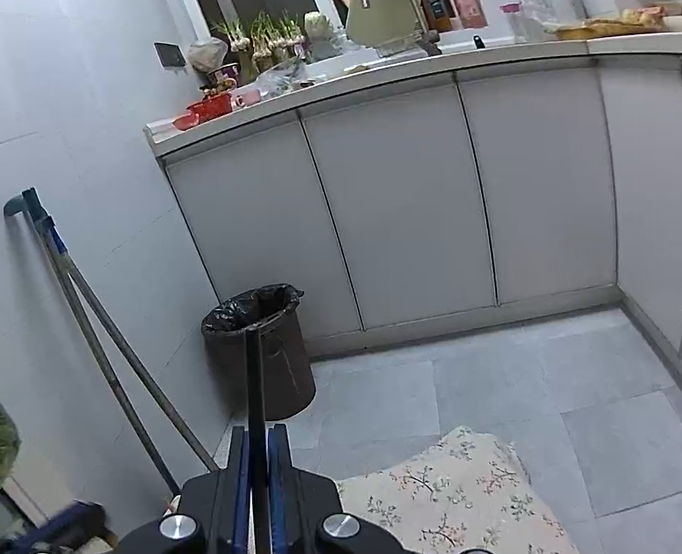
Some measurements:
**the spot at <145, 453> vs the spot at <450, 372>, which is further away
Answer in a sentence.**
The spot at <450, 372> lies farther out.

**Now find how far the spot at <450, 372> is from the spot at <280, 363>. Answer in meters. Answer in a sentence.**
I get 0.460 metres.

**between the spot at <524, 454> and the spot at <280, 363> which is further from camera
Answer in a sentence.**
The spot at <280, 363>, it's more distant.

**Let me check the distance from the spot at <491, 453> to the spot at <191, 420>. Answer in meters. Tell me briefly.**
Around 0.743 metres.

